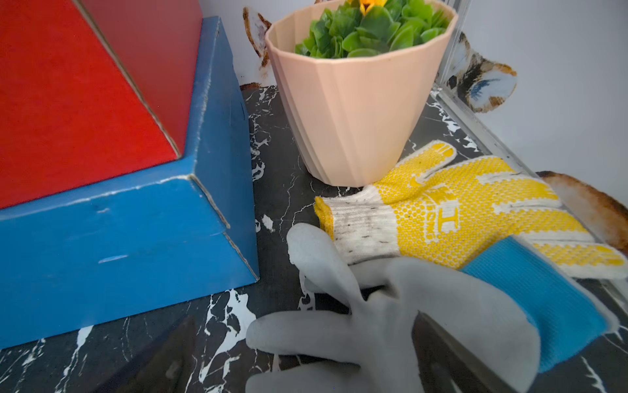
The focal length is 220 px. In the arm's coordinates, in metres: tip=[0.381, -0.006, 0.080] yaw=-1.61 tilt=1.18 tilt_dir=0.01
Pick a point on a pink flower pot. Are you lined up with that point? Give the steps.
Pink flower pot: pixel (350, 112)
Going straight down, the gripper lands at: (314, 343)
Gap right in the picture: about 0.034 m
Gap up in the picture: about 0.114 m
Picture right, in the arm's axes = (cos(yaw), sin(yaw)) = (cos(-1.61), sin(-1.61)) = (-0.039, -0.999)
Picture up, in the arm's axes = (-sin(yaw), cos(yaw)) = (0.999, -0.039)
Move = gap right * picture right + gap up * picture up = 0.034 * (-0.039, -0.999) + 0.114 * (0.999, -0.039) = (0.113, -0.038) m
New position = tip + move = (0.381, -0.006) + (0.113, -0.038) = (0.494, -0.044) m
Length of the move = sqrt(0.113^2 + (-0.038)^2) = 0.119 m
Lined up (within 0.02 m)? 0.119 >= 0.02, so no
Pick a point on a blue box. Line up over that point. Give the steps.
Blue box: pixel (118, 231)
Going straight down, the gripper lands at: (314, 343)
Gap right in the picture: about -0.084 m
Gap up in the picture: about 0.033 m
Picture right, in the arm's axes = (cos(yaw), sin(yaw)) = (cos(-1.61), sin(-1.61)) = (-0.039, -0.999)
Picture up, in the arm's axes = (-sin(yaw), cos(yaw)) = (0.999, -0.039)
Move = gap right * picture right + gap up * picture up = -0.084 * (-0.039, -0.999) + 0.033 * (0.999, -0.039) = (0.036, 0.083) m
New position = tip + move = (0.381, -0.006) + (0.036, 0.083) = (0.417, 0.077) m
Length of the move = sqrt(0.036^2 + 0.083^2) = 0.090 m
Lined up before moving (within 0.02 m)? 0.090 >= 0.02, so no
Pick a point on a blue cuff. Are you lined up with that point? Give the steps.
Blue cuff: pixel (540, 298)
Going straight down, the gripper lands at: (314, 343)
Gap right in the picture: about 0.139 m
Gap up in the picture: about 0.021 m
Picture right, in the arm's axes = (cos(yaw), sin(yaw)) = (cos(-1.61), sin(-1.61)) = (-0.039, -0.999)
Picture up, in the arm's axes = (-sin(yaw), cos(yaw)) = (0.999, -0.039)
Move = gap right * picture right + gap up * picture up = 0.139 * (-0.039, -0.999) + 0.021 * (0.999, -0.039) = (0.016, -0.140) m
New position = tip + move = (0.381, -0.006) + (0.016, -0.140) = (0.397, -0.146) m
Length of the move = sqrt(0.016^2 + (-0.140)^2) = 0.141 m
Lined up (within 0.02 m)? 0.141 >= 0.02, so no
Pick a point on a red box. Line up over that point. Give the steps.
Red box: pixel (68, 102)
Going straight down, the gripper lands at: (314, 343)
Gap right in the picture: about -0.067 m
Gap up in the picture: about 0.043 m
Picture right, in the arm's axes = (cos(yaw), sin(yaw)) = (cos(-1.61), sin(-1.61)) = (-0.039, -0.999)
Picture up, in the arm's axes = (-sin(yaw), cos(yaw)) = (0.999, -0.039)
Move = gap right * picture right + gap up * picture up = -0.067 * (-0.039, -0.999) + 0.043 * (0.999, -0.039) = (0.046, 0.065) m
New position = tip + move = (0.381, -0.006) + (0.046, 0.065) = (0.427, 0.059) m
Length of the move = sqrt(0.046^2 + 0.065^2) = 0.080 m
Lined up before moving (within 0.02 m)? 0.080 >= 0.02, so no
